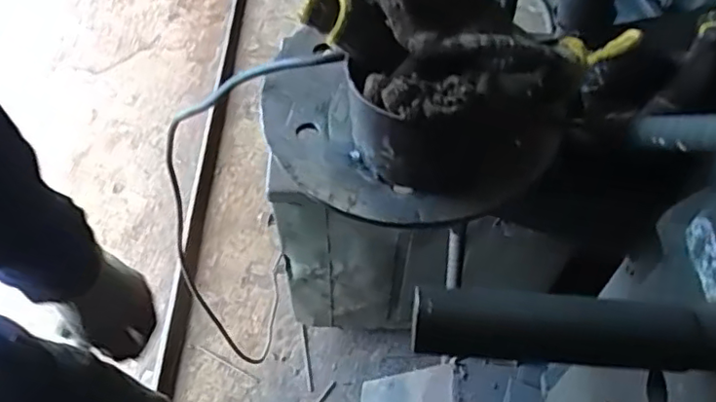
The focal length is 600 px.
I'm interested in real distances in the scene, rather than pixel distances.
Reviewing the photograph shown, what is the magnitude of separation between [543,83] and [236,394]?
100.6cm

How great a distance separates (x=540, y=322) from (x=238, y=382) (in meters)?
1.021

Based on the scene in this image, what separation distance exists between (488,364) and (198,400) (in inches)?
23.18

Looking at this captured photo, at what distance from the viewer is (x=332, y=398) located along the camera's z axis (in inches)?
46.77

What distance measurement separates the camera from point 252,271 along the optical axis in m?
1.348

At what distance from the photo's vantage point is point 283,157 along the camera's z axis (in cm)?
45.5

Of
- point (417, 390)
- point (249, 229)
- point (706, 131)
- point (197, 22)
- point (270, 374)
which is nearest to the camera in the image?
point (706, 131)

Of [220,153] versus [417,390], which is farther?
[220,153]

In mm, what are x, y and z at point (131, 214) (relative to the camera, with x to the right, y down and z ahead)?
(-542, 33, 1451)

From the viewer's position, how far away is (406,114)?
0.367m

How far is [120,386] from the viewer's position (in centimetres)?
62.1

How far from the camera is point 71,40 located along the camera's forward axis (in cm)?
190.0

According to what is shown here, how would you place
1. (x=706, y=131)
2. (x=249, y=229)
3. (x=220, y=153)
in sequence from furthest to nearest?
(x=220, y=153), (x=249, y=229), (x=706, y=131)

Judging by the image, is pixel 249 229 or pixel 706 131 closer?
pixel 706 131

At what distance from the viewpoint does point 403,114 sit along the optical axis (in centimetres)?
36.7

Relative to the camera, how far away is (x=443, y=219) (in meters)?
0.421

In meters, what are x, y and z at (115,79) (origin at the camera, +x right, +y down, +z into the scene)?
(-0.700, -0.352, 1.755)

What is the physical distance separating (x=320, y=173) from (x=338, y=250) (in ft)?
1.672

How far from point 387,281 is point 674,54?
60.3cm

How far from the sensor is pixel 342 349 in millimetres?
1243

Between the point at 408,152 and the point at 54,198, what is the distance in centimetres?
29.1

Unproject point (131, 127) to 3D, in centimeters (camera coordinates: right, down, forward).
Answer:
(-61.5, -19.8, 164.8)

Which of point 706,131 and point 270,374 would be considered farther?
point 270,374
